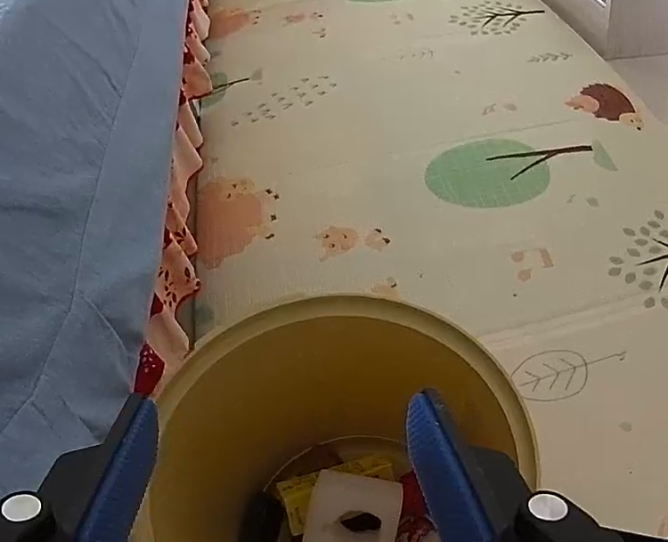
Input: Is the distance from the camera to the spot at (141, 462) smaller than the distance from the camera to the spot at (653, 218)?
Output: yep
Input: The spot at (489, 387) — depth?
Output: The depth of the spot at (489, 387) is 37.3 centimetres.
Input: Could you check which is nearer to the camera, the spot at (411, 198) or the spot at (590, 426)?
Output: Between the spot at (411, 198) and the spot at (590, 426), the lens is nearest to the spot at (590, 426).
